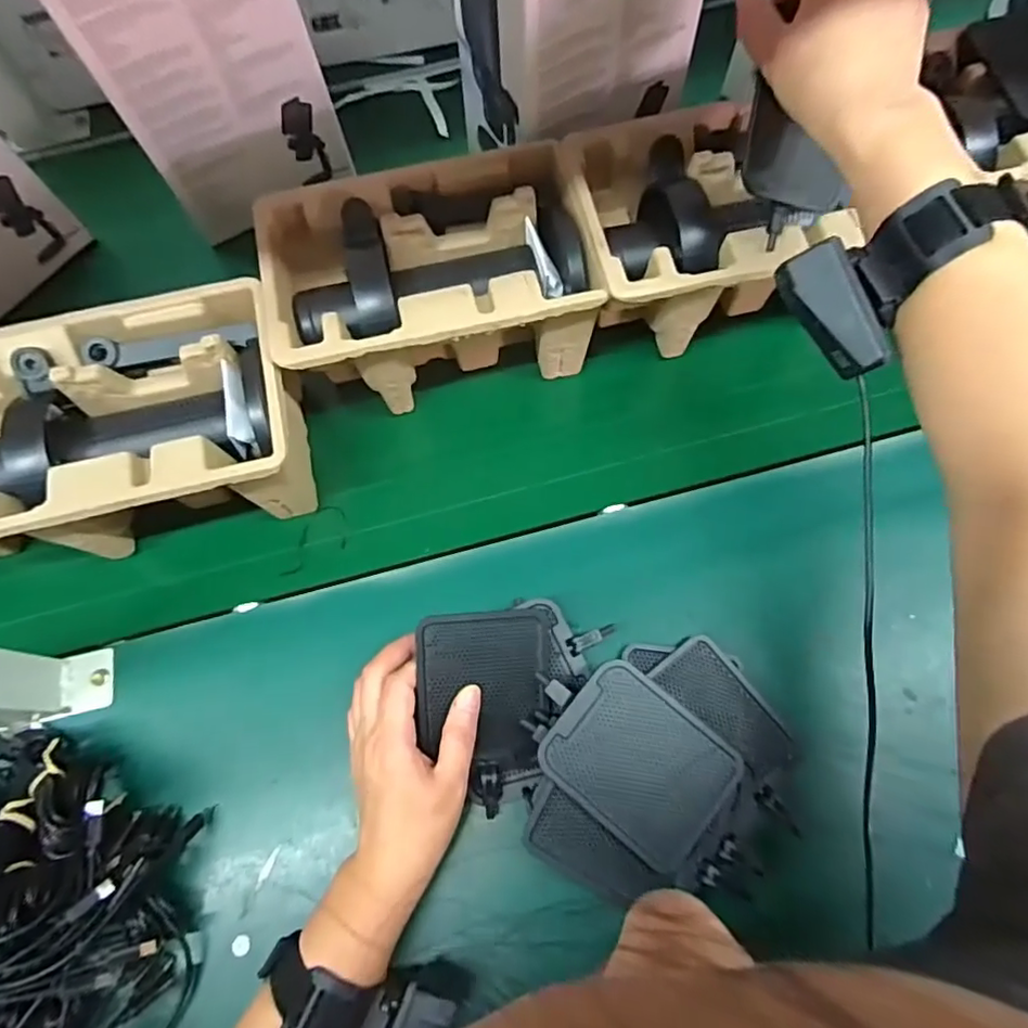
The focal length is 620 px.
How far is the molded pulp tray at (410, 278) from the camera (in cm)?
46.3
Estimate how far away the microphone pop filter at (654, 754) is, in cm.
35.9
